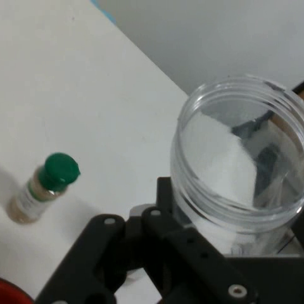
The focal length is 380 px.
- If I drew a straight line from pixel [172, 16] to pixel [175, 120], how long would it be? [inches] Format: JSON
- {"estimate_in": 17.2}
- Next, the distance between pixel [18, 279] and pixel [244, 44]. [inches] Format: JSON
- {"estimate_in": 33.8}
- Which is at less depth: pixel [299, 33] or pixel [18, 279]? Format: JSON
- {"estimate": "pixel [18, 279]"}
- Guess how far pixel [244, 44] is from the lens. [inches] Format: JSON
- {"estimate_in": 41.0}
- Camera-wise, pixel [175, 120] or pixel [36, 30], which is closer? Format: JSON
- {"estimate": "pixel [36, 30]"}
